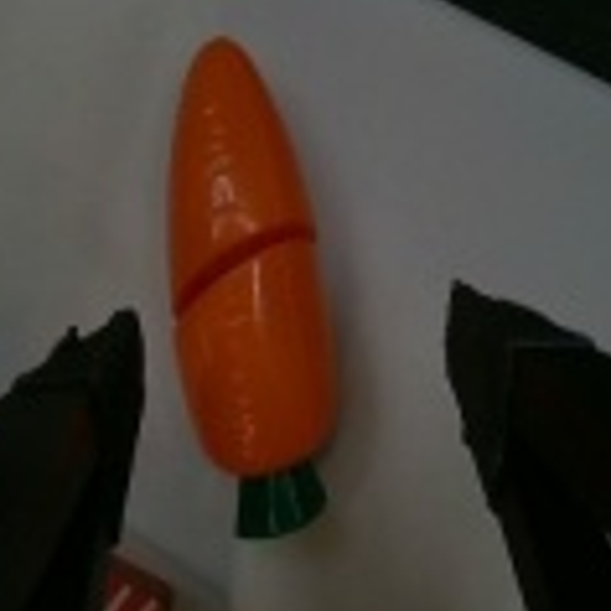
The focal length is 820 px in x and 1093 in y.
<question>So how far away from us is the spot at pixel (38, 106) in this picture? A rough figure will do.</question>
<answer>22 centimeters.</answer>
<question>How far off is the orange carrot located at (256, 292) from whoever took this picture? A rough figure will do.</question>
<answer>18 centimeters.</answer>
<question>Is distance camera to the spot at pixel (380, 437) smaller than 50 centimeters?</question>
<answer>Yes.</answer>
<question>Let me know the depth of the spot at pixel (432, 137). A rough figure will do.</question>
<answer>20 centimeters.</answer>
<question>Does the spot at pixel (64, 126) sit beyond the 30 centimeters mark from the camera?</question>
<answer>No.</answer>
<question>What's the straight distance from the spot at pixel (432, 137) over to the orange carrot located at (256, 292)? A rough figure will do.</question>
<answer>6 centimeters.</answer>
